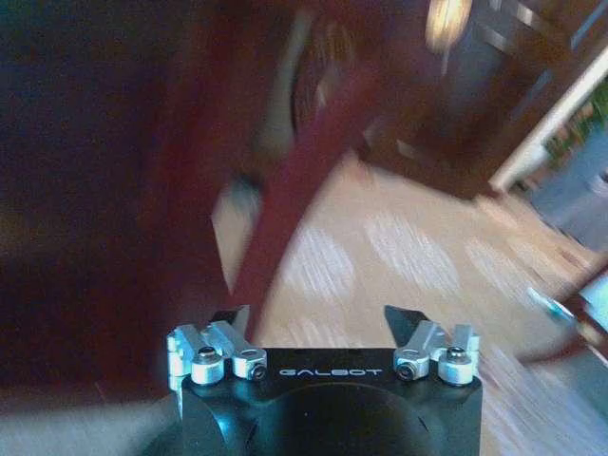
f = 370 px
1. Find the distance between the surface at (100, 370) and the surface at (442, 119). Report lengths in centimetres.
178.4 cm
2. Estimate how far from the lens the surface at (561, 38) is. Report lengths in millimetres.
1595 mm
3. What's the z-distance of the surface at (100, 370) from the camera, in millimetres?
581 mm
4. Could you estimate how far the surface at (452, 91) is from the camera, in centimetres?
172.8 cm
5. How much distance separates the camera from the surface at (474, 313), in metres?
1.274 m
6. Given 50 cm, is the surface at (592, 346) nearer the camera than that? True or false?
false
